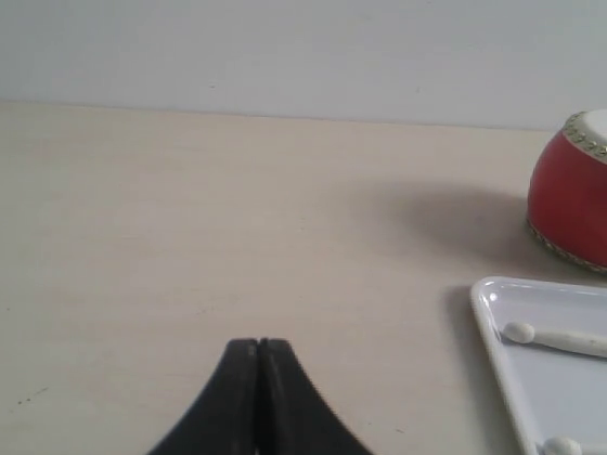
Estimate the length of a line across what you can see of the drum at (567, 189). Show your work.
Physical size ≈ 11.5 cm
Opposite edges: (567, 120), (567, 258)
Size in pixels = 258 - 120 = 138 px
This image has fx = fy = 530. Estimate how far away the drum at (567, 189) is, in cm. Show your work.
Distance = focal length · physical size / size in pixels = 530 · 11.5 / 138 = 44.2 cm
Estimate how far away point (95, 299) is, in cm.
38.4
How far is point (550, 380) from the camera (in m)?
0.348
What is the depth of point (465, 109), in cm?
67.3
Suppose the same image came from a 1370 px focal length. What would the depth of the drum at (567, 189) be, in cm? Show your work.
Distance = focal length · physical size / size in pixels = 1370 · 11.5 / 138 = 114.2 cm
